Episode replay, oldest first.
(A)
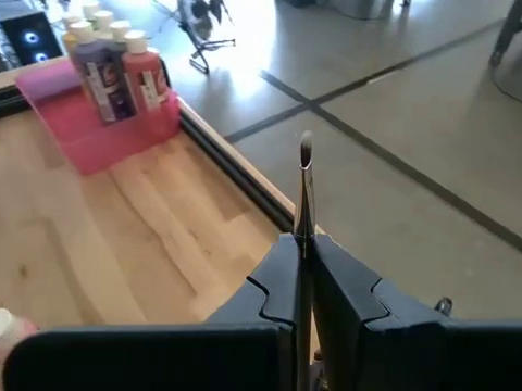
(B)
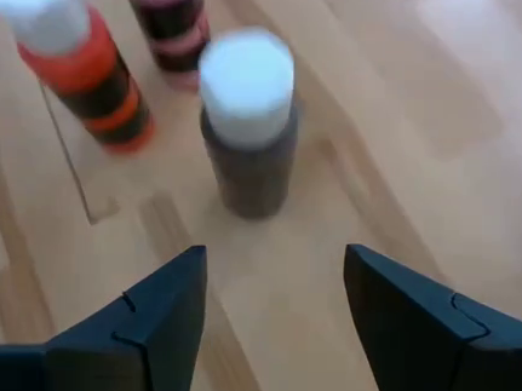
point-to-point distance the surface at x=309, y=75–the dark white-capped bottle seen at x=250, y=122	0.13 meters
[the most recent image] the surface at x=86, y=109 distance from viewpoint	0.16 meters
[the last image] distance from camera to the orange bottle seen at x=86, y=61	0.14 meters
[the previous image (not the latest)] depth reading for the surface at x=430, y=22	2.92 meters
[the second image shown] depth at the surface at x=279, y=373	0.17 meters
